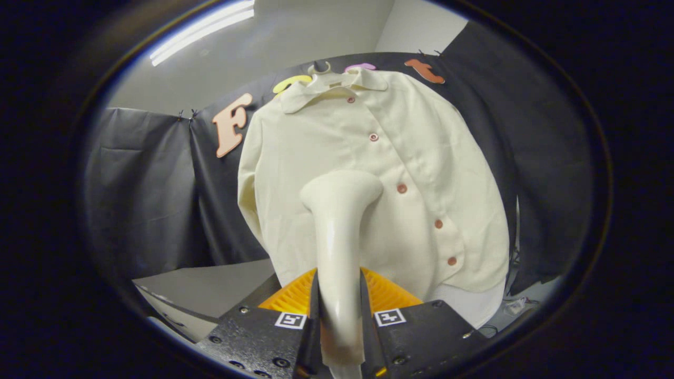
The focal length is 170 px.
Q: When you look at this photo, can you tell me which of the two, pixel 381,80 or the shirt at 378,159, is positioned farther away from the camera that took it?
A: Pixel 381,80.
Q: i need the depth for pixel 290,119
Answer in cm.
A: 26.5 cm.
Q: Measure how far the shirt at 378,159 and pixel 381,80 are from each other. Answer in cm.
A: 22.5 cm.
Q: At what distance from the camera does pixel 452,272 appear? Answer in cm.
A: 19.4 cm.
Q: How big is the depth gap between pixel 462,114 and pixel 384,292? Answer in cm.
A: 48.2 cm.
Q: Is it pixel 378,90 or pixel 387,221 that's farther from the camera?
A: Pixel 378,90.
